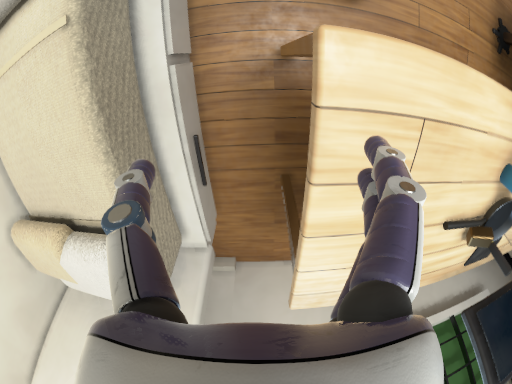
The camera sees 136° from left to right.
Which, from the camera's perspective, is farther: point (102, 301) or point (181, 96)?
point (102, 301)

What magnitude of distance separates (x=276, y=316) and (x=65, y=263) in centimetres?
123.0

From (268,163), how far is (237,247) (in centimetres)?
71.8

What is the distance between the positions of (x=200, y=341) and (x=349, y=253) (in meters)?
0.46

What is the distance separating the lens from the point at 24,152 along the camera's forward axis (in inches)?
16.48

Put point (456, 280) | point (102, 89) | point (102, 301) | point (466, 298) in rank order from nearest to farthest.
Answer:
point (102, 89), point (102, 301), point (466, 298), point (456, 280)

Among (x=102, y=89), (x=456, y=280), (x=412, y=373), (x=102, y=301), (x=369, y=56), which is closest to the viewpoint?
(x=412, y=373)

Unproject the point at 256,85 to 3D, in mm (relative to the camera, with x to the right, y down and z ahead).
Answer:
(2, -482, 897)

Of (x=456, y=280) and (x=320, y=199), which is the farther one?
(x=456, y=280)

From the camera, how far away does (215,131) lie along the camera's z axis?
40.58 inches

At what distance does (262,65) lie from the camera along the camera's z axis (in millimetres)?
841

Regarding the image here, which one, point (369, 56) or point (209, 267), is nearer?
point (369, 56)

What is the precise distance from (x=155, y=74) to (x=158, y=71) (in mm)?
15

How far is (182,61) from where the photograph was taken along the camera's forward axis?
707 millimetres

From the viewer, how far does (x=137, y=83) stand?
1.899 ft

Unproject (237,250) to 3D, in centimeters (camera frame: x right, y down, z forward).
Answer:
(-13.8, 43.5, 156.1)

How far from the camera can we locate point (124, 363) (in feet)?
0.08

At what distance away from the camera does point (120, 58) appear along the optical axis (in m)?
0.46

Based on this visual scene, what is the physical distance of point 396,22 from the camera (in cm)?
64.8

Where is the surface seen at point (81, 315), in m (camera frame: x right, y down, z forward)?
(-0.864, 0.612, 0.694)

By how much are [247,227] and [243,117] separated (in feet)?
2.39

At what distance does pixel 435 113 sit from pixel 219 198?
1162 millimetres

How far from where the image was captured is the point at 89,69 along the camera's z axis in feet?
1.14
